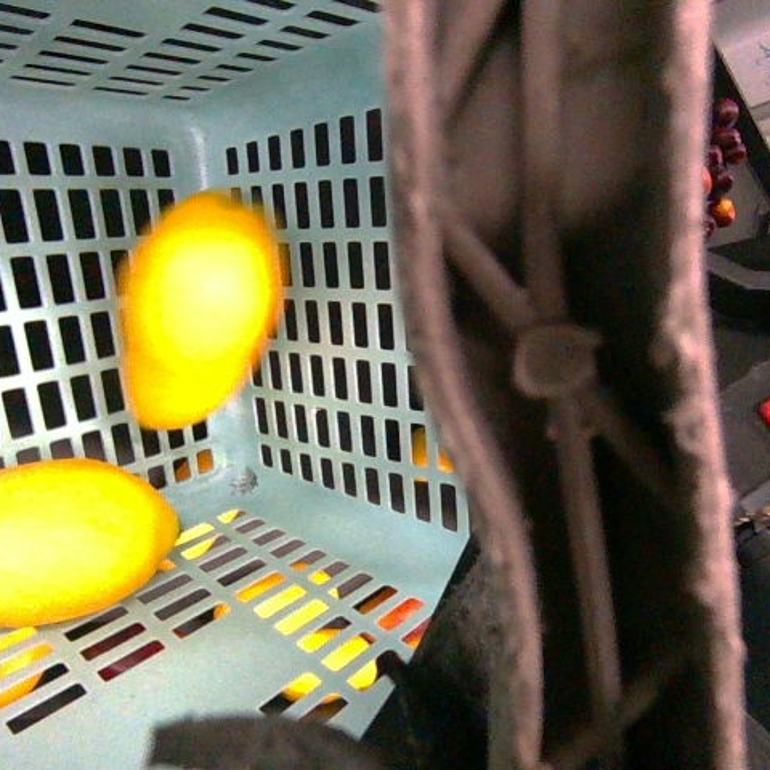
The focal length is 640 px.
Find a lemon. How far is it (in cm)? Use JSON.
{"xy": [202, 281], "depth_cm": 23.9}
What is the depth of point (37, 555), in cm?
24.3
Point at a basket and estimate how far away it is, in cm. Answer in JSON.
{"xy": [95, 111], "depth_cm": 26.5}
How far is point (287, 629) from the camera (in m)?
0.258
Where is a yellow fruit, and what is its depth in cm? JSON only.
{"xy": [52, 541], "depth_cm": 24.6}
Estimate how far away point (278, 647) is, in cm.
24.8
